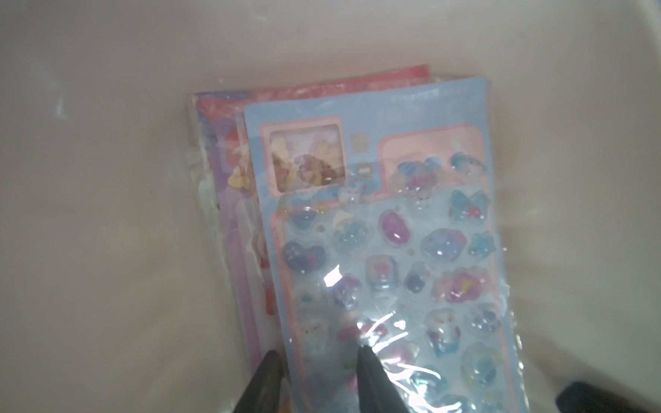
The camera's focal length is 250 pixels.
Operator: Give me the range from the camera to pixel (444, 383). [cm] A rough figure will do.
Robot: 11 centimetres
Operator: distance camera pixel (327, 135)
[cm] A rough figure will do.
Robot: 10 centimetres
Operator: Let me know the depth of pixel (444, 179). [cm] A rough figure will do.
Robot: 10 centimetres
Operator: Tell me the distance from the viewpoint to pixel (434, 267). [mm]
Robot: 105 millimetres
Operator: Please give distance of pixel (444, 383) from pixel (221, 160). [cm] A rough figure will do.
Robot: 13 centimetres
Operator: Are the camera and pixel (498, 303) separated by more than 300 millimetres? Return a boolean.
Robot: false
